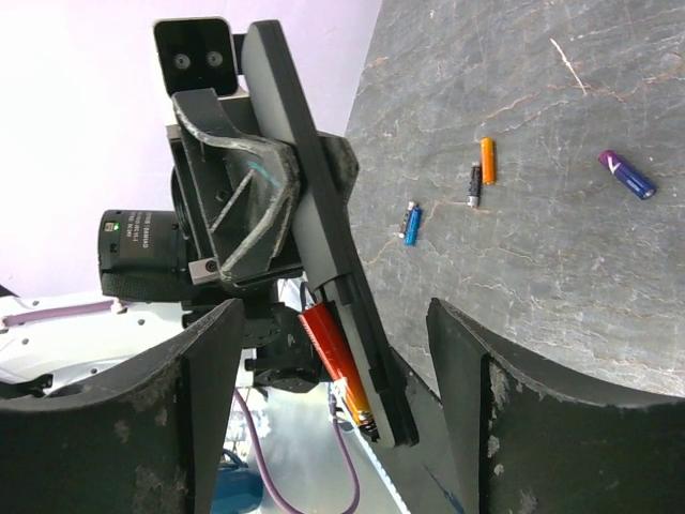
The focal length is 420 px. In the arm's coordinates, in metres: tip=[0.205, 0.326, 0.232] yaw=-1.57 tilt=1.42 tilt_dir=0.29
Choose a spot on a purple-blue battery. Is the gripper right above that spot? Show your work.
Purple-blue battery: at (617, 165)
Spot straight below the gripper: (334, 308)
Gap right in the image ≈ 0.012 m
Gap up in the image ≈ 0.117 m
Image right, in the arm's axes = (cos(yaw), sin(yaw)) = (cos(-1.57), sin(-1.57)) = (0.001, -1.000)
Image up, in the arm's axes = (-sin(yaw), cos(yaw)) = (1.000, 0.001)
Move = gap right × image right + gap up × image up = 0.012 × (0.001, -1.000) + 0.117 × (1.000, 0.001) = (0.117, -0.012) m
Goal = tip + move = (0.205, 0.326) + (0.117, -0.012) = (0.322, 0.314) m
Distance to move = √(0.117² + (-0.012)²) = 0.118 m
Lined up (within 0.02 m)? 0.118 ≥ 0.02, so no
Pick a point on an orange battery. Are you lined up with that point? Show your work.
Orange battery: at (486, 144)
Spot straight below the gripper: (334, 308)
Gap right in the image ≈ -0.087 m (as if seen from straight overhead; perspective puts the point's pixel right of the landing spot)
Gap up in the image ≈ 0.196 m
Image right, in the arm's axes = (cos(yaw), sin(yaw)) = (cos(-1.57), sin(-1.57)) = (0.001, -1.000)
Image up, in the arm's axes = (-sin(yaw), cos(yaw)) = (1.000, 0.001)
Move = gap right × image right + gap up × image up = -0.087 × (0.001, -1.000) + 0.196 × (1.000, 0.001) = (0.196, 0.087) m
Goal = tip + move = (0.205, 0.326) + (0.196, 0.087) = (0.401, 0.413) m
Distance to move = √(0.196² + 0.087²) = 0.214 m
Lined up (within 0.02 m)? 0.214 ≥ 0.02, so no
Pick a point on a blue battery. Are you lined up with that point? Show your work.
Blue battery: at (414, 220)
Spot straight below the gripper: (334, 308)
Gap right in the image ≈ -0.200 m (as if seen from straight overhead; perspective puts the point's pixel right of the landing spot)
Gap up in the image ≈ 0.168 m
Image right, in the arm's axes = (cos(yaw), sin(yaw)) = (cos(-1.57), sin(-1.57)) = (0.001, -1.000)
Image up, in the arm's axes = (-sin(yaw), cos(yaw)) = (1.000, 0.001)
Move = gap right × image right + gap up × image up = -0.200 × (0.001, -1.000) + 0.168 × (1.000, 0.001) = (0.168, 0.200) m
Goal = tip + move = (0.205, 0.326) + (0.168, 0.200) = (0.373, 0.526) m
Distance to move = √(0.168² + 0.200²) = 0.261 m
Lined up (within 0.02 m)? 0.261 ≥ 0.02, so no
